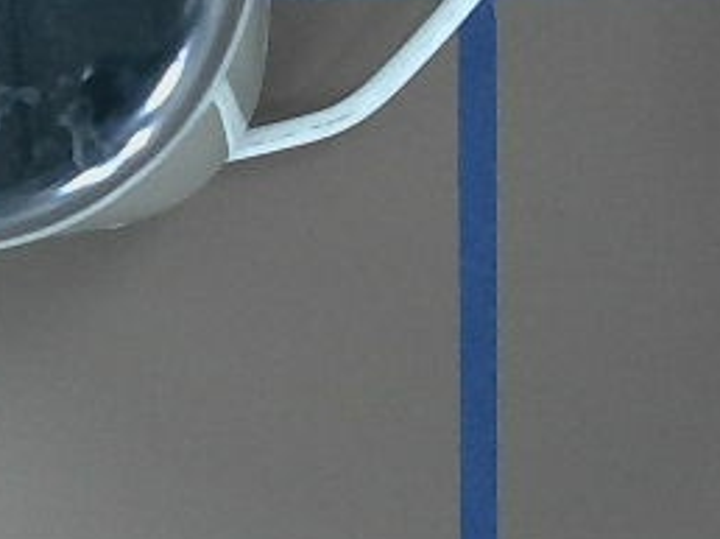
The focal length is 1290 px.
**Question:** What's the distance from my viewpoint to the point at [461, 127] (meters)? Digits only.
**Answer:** 0.345

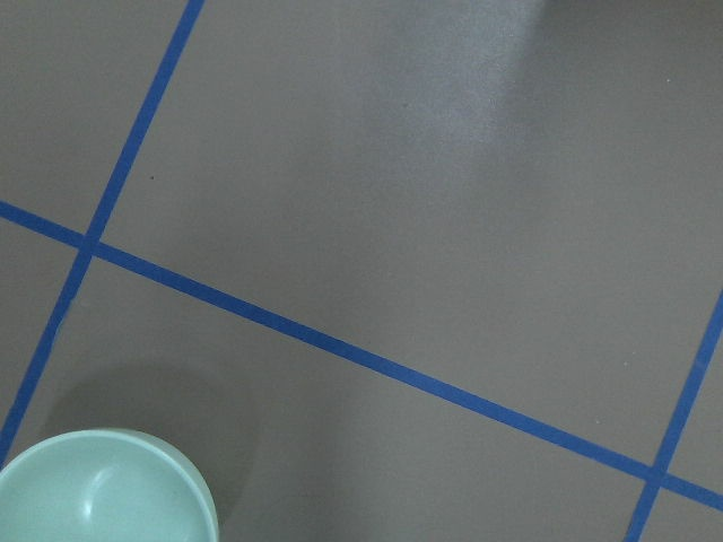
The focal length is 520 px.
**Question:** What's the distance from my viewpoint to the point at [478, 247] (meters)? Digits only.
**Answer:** 0.344

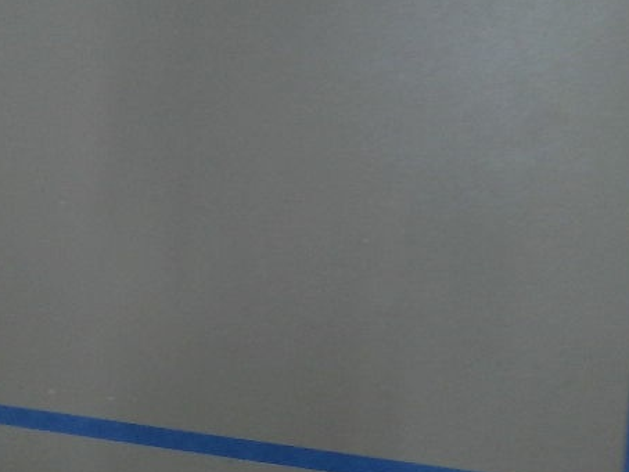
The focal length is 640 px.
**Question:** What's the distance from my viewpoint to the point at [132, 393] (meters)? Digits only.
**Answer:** 0.329

